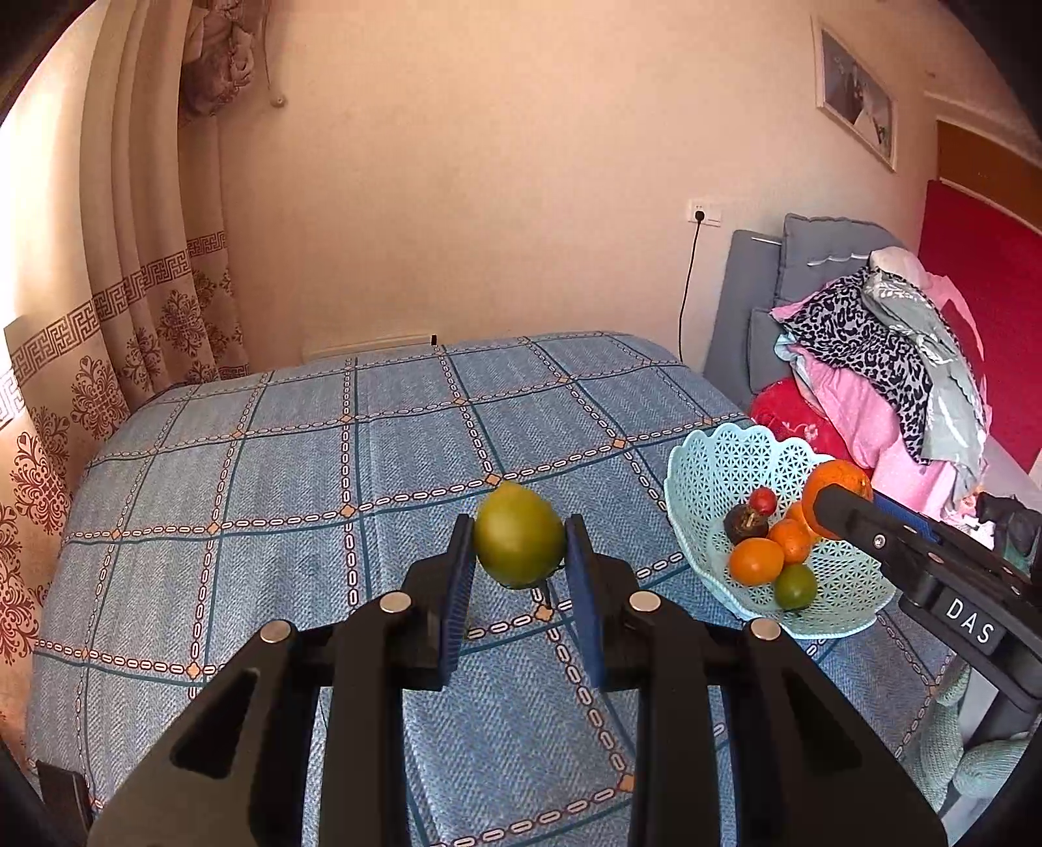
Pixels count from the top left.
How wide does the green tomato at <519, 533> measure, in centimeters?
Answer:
Approx. 2.9 cm.
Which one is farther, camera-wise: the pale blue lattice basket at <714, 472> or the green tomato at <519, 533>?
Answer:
The pale blue lattice basket.
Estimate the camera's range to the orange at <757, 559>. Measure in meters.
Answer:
Approx. 0.233 m.
